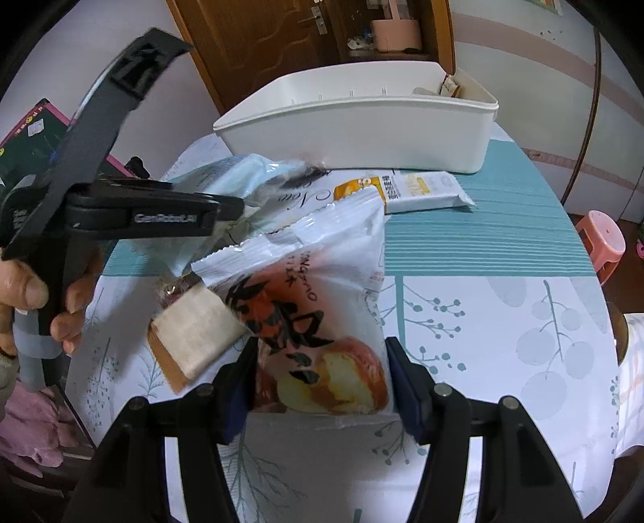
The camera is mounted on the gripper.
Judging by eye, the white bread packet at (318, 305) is 8.3 cm from the camera.
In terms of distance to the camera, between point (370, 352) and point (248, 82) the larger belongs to point (248, 82).
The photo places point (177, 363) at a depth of 13.0 cm.
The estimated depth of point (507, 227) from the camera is 16.9 cm.
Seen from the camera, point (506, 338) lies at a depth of 12.6 cm.
